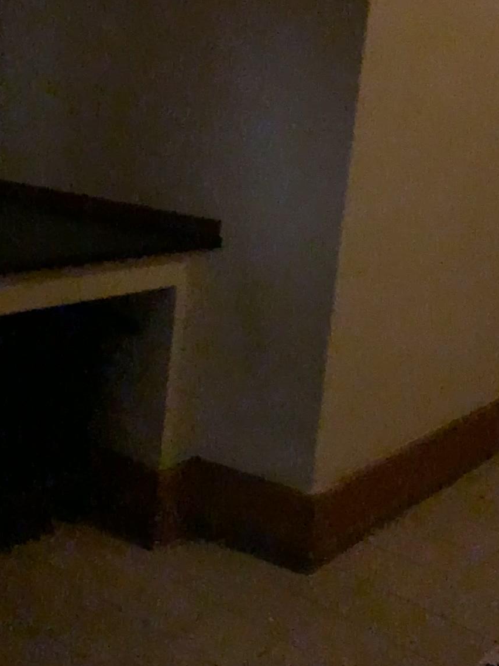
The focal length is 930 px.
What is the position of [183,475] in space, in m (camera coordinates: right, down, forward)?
(-0.20, 0.42, 2.83)

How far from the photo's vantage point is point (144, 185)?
2813 mm

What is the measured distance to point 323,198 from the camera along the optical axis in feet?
8.31

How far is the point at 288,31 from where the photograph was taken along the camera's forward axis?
2.49 meters

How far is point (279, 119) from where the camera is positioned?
101 inches

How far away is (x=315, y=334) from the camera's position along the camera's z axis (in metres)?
2.63

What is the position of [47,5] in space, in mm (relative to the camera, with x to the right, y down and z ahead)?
(-634, -1021, 2853)

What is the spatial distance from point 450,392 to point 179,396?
3.80 ft

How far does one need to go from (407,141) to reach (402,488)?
1175 mm

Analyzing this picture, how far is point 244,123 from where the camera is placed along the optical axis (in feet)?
8.55

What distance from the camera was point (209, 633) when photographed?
94.1 inches

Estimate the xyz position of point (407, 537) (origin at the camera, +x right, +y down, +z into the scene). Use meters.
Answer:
(0.49, 0.63, 2.97)

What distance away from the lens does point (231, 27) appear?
2570 millimetres

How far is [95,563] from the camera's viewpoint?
265 centimetres
